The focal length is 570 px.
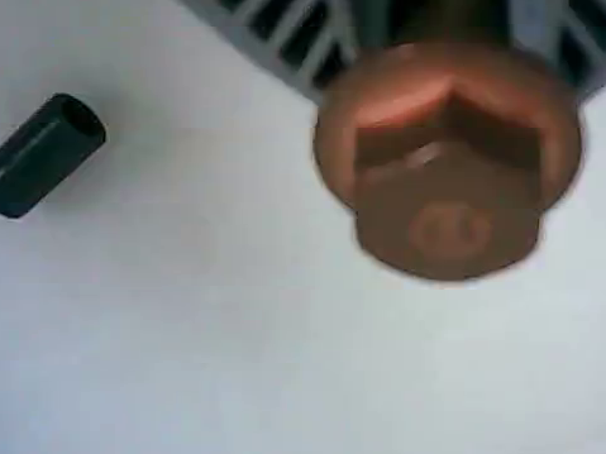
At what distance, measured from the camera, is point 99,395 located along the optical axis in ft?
0.948

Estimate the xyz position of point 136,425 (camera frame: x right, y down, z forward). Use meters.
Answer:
(-0.085, 0.101, 0.286)

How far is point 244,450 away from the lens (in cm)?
28.7

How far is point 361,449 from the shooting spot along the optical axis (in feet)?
0.944

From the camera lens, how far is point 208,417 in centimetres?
29.0

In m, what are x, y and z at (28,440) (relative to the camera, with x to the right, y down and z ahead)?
(-0.137, 0.107, 0.283)

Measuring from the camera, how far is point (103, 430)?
28.5 centimetres

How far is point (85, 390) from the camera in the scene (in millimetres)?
289

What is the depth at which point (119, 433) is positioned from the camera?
0.935ft

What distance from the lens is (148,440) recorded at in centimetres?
28.5
